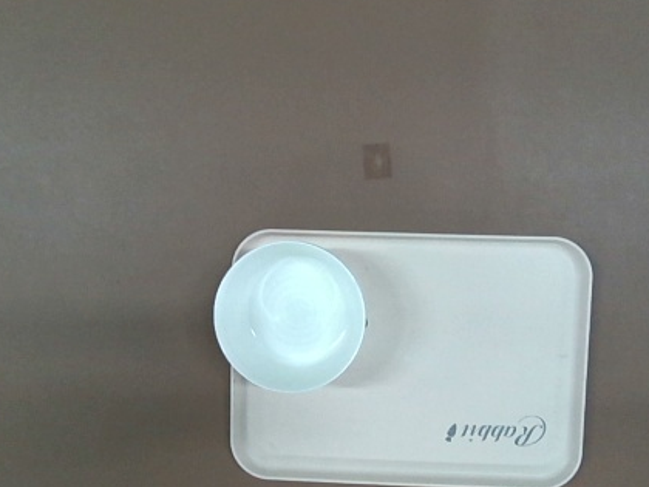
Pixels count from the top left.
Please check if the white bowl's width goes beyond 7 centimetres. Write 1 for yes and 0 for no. 1
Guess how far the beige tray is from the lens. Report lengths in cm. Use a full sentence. Looking through the camera, the beige tray is about 51.9 centimetres away.
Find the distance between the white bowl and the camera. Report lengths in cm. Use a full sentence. From where the picture was taken, the white bowl is about 50.6 centimetres away.
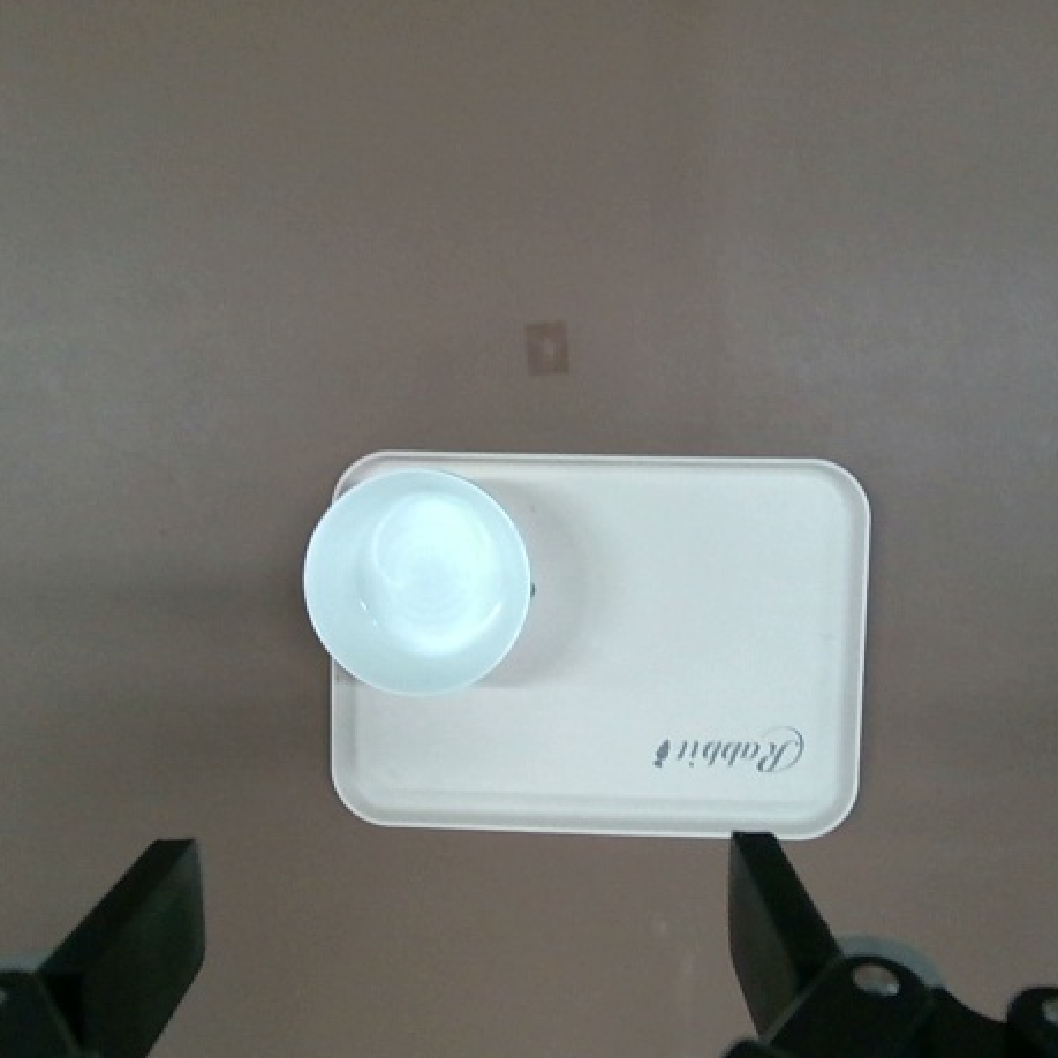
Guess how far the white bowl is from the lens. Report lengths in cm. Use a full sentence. Looking through the camera, the white bowl is about 50.5 centimetres away.
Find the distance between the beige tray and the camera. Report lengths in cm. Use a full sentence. From where the picture was taken, the beige tray is about 51.6 centimetres away.
